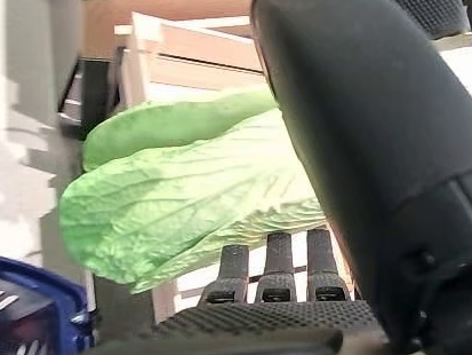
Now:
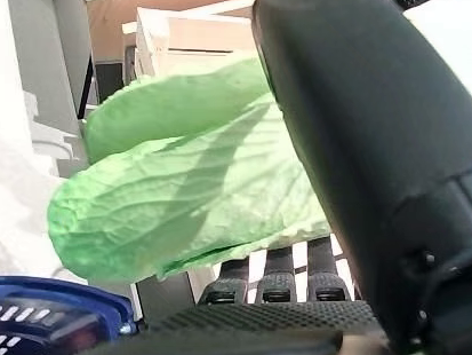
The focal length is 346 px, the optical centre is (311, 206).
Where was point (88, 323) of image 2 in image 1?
[38, 309]
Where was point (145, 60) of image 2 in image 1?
[134, 61]
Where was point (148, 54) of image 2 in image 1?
[137, 55]
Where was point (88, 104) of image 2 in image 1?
[69, 99]
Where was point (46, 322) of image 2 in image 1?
out of view
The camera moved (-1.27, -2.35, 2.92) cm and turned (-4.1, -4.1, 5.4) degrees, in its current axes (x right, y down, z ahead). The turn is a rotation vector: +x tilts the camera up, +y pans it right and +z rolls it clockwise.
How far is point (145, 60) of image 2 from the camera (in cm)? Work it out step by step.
Match in image 1: (134, 61)
Lens distortion: small
Corrected for the turn = (134, 61) rotated by (4.1, 4.1, -5.4) degrees = (146, 53)
Shift in y = 53 − 60 = -7 px, too small to triangulate
Depth by eye ≈ 45.3 cm
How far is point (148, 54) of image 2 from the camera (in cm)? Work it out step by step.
Match in image 1: (137, 55)
Lens distortion: small
Corrected for the turn = (137, 55) rotated by (4.1, 4.1, -5.4) degrees = (148, 47)
Shift in y = 47 − 54 = -7 px, too small to triangulate
Depth by eye ≈ 43.9 cm
